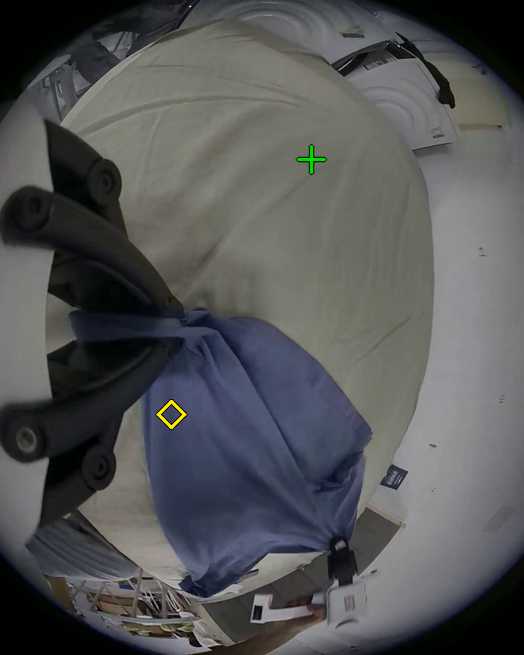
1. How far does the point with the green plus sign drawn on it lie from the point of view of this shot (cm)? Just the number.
16.7
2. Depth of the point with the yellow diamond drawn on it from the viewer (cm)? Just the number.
13.5
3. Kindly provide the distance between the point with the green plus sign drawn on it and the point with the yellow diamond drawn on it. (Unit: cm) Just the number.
30.1
